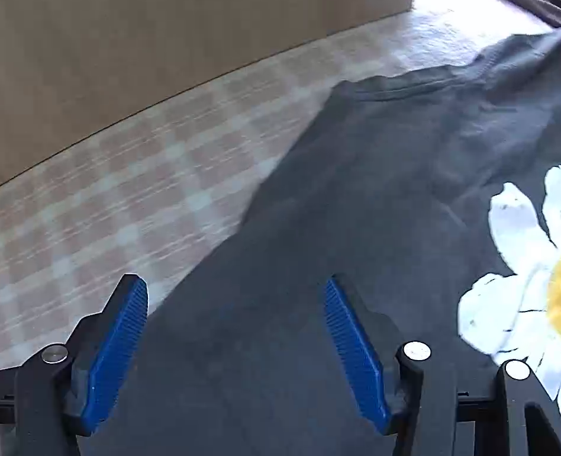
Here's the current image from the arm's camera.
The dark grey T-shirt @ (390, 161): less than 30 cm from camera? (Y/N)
Y.

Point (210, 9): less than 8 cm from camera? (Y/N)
N.

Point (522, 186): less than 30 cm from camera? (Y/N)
Y.

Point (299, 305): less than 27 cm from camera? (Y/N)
Y.

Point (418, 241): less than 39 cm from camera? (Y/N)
Y.

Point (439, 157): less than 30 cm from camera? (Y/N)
Y.

